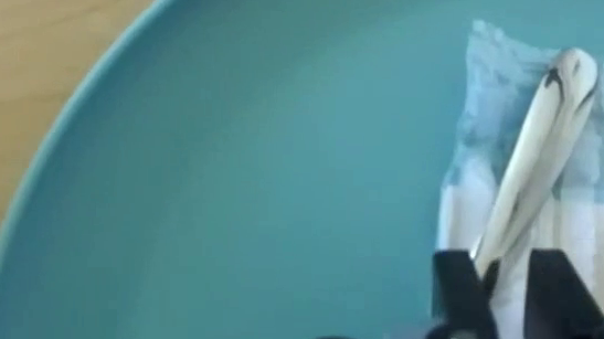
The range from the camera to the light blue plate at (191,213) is 18.7 cm.
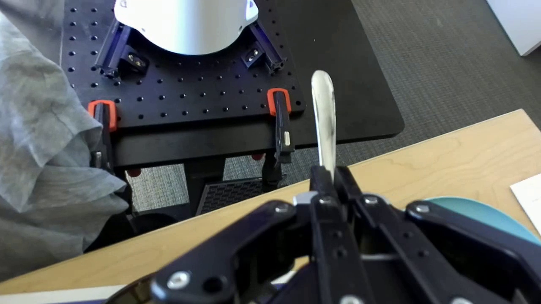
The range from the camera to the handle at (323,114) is 17.9 cm.
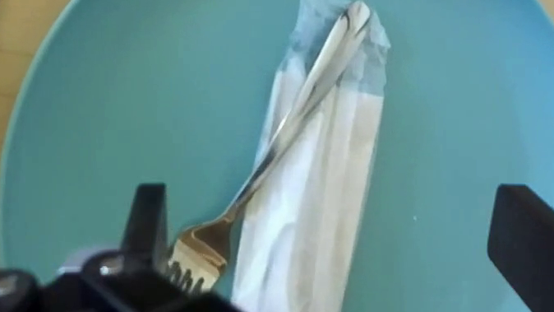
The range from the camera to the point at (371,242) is 27.6 cm.
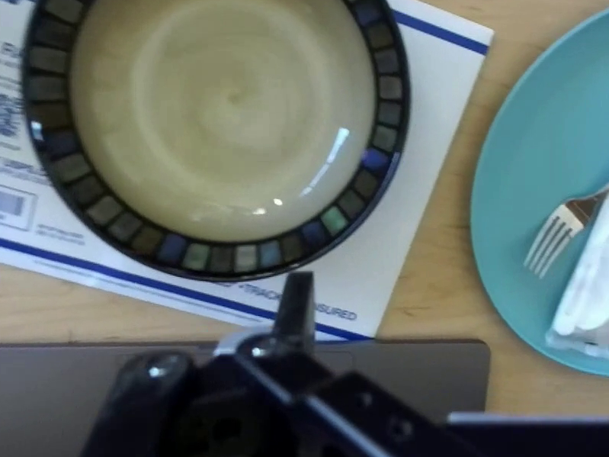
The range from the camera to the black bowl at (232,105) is 34.6 cm.
